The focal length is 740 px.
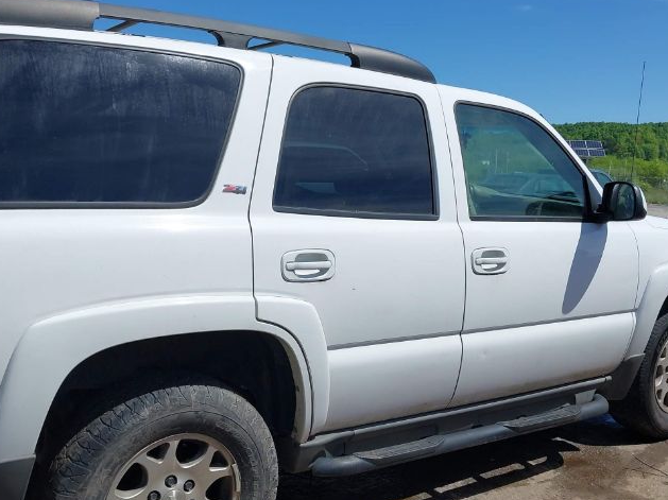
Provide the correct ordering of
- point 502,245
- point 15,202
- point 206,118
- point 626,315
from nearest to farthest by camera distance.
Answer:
point 15,202
point 206,118
point 502,245
point 626,315

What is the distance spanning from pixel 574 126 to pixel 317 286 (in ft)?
151

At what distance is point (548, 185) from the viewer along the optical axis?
3.82 meters

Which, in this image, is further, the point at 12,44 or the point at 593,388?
the point at 593,388

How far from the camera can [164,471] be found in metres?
2.52

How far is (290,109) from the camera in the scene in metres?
2.87

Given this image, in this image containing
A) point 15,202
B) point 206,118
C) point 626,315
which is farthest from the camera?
point 626,315

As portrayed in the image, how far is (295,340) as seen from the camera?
269cm

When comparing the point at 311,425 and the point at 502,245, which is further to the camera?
the point at 502,245

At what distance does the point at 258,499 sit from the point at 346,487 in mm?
1156

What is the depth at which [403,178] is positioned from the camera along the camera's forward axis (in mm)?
3184

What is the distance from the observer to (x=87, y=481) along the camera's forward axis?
2341mm

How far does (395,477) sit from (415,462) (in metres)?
0.24

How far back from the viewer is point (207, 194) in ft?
8.50

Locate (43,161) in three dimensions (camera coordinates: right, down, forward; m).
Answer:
(-0.91, -0.28, 2.30)

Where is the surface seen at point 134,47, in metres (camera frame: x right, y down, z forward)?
(-0.69, -0.70, 2.53)

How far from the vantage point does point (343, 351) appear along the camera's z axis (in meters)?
2.87

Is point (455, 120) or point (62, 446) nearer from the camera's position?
point (62, 446)

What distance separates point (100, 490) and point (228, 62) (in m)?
1.56

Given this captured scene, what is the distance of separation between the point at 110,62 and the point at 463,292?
1.70 metres

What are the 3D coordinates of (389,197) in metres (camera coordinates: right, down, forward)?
(0.23, -0.22, 3.12)

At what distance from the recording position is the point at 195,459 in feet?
8.50

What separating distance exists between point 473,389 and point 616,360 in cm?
110
